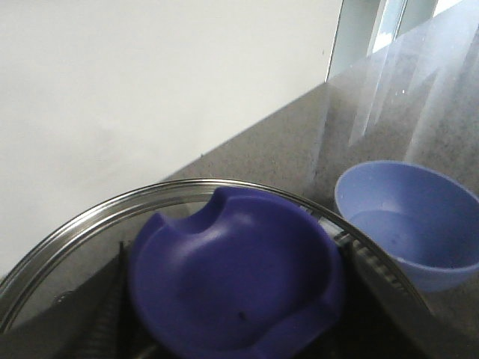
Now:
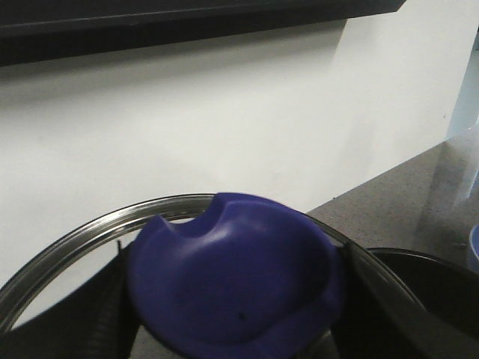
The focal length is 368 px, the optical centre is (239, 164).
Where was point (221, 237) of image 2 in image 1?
moved
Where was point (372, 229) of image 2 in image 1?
hidden
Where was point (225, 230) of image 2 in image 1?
moved
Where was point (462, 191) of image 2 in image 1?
[340, 133]
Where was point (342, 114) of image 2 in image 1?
[194, 49]
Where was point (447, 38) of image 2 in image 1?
out of view
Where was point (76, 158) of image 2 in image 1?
out of view
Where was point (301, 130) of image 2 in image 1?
[134, 70]
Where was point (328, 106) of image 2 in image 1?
[170, 37]
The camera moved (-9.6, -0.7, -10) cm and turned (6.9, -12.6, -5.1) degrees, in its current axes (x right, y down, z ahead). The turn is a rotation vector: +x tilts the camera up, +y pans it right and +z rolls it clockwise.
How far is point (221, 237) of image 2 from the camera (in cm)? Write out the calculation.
In image 1: it moved, so can't triangulate
Depth by eye ≈ 11.7 cm
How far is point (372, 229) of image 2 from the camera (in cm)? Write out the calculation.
In image 1: hidden, so can't triangulate
Depth by eye ≈ 54.4 cm
